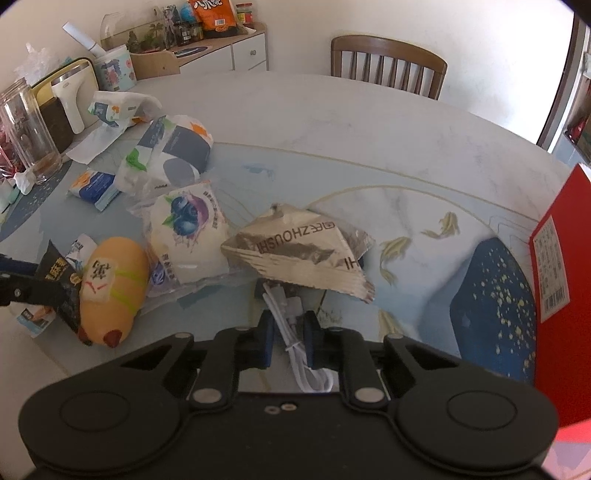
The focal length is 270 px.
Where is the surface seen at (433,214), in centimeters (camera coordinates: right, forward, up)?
(13.7, 23.5, 3.7)

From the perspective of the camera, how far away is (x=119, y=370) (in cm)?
6.0

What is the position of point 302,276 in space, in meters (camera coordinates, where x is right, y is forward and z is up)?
(0.007, 0.132, -0.011)

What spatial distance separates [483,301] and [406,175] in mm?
156

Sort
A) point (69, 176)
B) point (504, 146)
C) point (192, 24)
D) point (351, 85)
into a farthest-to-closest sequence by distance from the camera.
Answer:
point (192, 24), point (351, 85), point (504, 146), point (69, 176)

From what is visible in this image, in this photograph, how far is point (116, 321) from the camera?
14.3cm

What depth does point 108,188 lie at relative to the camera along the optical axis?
0.841ft

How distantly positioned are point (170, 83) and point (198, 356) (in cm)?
64.7

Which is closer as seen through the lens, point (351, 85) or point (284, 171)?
point (284, 171)

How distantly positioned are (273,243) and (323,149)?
199 millimetres

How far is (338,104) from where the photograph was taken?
0.38 m

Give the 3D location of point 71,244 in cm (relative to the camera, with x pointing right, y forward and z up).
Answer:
(-22.8, 22.3, 0.9)

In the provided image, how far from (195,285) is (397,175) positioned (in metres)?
0.23

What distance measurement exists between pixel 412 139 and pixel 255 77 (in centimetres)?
34.5

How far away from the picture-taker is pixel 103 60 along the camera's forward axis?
43.3 centimetres

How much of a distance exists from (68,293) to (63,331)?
46 millimetres

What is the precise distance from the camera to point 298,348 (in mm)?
139

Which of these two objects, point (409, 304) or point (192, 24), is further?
point (192, 24)

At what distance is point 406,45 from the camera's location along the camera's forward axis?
0.75m

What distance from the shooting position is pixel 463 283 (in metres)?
0.19

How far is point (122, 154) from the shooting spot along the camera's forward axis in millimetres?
317

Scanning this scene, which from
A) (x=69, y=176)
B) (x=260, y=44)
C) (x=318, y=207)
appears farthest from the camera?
(x=260, y=44)
